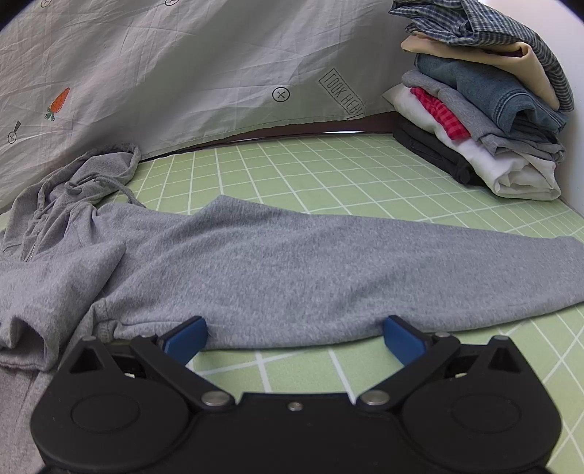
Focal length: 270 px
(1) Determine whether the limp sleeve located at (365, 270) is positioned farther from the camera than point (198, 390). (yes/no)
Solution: yes
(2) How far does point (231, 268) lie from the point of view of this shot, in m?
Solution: It's 0.194 metres away.
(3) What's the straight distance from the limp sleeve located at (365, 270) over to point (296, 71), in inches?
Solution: It's about 14.8 inches.
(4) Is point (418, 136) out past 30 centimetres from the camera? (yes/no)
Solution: yes
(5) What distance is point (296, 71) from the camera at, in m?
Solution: The depth is 0.385 metres.
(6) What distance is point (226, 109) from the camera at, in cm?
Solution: Around 41.2 centimetres.
